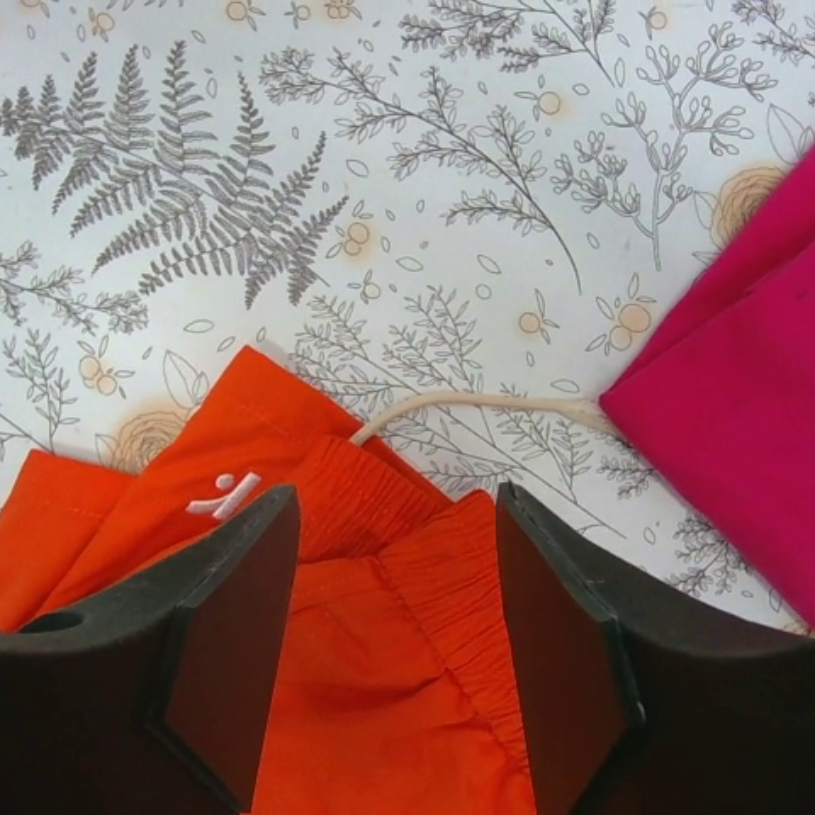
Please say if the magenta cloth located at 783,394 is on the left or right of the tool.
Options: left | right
right
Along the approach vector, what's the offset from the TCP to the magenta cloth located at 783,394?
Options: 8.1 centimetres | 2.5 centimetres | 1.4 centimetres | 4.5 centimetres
8.1 centimetres
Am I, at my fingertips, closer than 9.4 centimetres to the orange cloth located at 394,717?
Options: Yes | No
No
